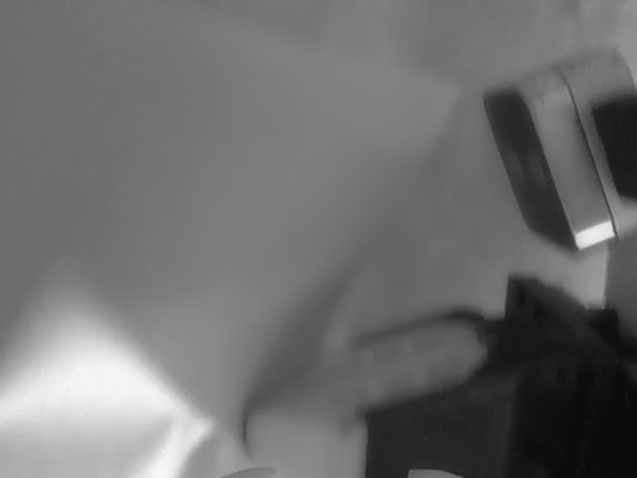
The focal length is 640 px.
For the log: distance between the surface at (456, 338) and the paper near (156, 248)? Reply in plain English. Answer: Best guess: 0.077 metres.
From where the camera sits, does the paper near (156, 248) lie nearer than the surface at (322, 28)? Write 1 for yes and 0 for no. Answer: 1
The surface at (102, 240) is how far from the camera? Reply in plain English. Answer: Roughly 0.131 metres from the viewpoint.
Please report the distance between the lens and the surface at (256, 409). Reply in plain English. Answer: Its depth is about 0.161 metres.
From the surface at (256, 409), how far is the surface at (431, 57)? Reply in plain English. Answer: Somewhere around 0.121 metres.
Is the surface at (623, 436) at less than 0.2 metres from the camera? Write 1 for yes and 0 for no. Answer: 1
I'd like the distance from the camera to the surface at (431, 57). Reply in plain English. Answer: 0.202 metres from the camera.
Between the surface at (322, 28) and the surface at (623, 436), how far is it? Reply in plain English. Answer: Approximately 0.123 metres.
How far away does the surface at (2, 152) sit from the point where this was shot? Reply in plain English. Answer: It's roughly 0.116 metres from the lens.
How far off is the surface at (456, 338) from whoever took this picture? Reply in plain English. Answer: 0.161 metres.
